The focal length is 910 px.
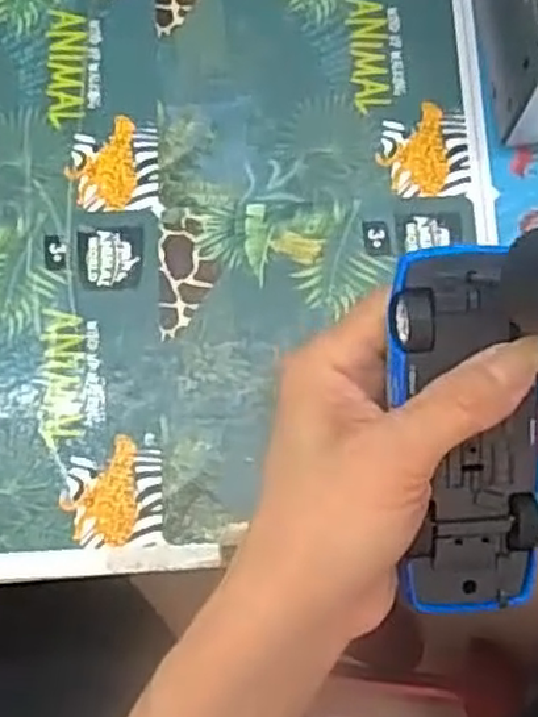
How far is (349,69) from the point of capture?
0.41 metres

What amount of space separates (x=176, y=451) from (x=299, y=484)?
0.10m

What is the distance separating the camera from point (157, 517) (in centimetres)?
38.1

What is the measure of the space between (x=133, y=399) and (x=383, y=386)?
11.5 cm

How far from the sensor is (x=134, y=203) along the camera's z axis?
40.5 centimetres

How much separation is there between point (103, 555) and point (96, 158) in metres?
0.17

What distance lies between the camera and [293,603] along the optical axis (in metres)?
0.30

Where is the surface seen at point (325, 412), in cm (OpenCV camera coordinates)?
(1.9, 1.8, 31.2)

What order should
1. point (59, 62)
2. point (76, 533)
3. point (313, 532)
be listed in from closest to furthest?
point (313, 532) < point (76, 533) < point (59, 62)

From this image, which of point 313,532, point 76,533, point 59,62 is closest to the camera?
point 313,532

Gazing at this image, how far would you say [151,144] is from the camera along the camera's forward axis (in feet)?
1.35

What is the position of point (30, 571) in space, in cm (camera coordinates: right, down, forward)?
(-9.7, 8.6, 38.0)

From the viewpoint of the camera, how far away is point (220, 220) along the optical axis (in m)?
0.40

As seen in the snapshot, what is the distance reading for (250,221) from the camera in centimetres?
40.2

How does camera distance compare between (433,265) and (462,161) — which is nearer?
(433,265)

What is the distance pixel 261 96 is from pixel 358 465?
200 mm

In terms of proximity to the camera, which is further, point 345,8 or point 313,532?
point 345,8

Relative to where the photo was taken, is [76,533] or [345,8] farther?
[345,8]

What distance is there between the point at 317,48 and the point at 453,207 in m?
0.10

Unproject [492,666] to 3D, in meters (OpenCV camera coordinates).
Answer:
(0.252, 0.345, 1.043)

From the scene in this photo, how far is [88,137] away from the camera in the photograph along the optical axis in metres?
0.41

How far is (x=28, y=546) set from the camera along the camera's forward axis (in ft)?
1.25

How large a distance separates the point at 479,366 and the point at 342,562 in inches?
3.12
